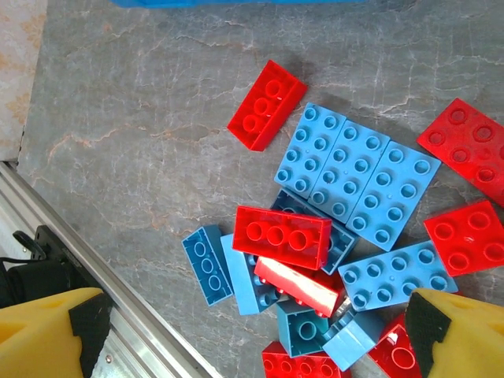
When shrinking the frame from the right edge only, which survives the crop longest, the rail at (118, 307) or the stray brick at (266, 104)?
(A) the stray brick (B) the rail
Answer: (B)
If this photo were rotated a quarter turn clockwise, which part would the rail at (118, 307) end up in, top or bottom?
(A) bottom (B) top
Answer: (B)
Suppose a sound pulse were emitted from the camera. Which would it hit sooner, the rail at (118, 307) or the stray brick at (266, 104)?
(A) the stray brick (B) the rail
Answer: (A)
Suppose a depth sensor read the stray brick at (266, 104) as exactly as far away as the rail at (118, 307), and the reading for the rail at (118, 307) was accurate. Was the reading for the stray brick at (266, 104) too low or too high?
(A) too low (B) too high
Answer: (B)
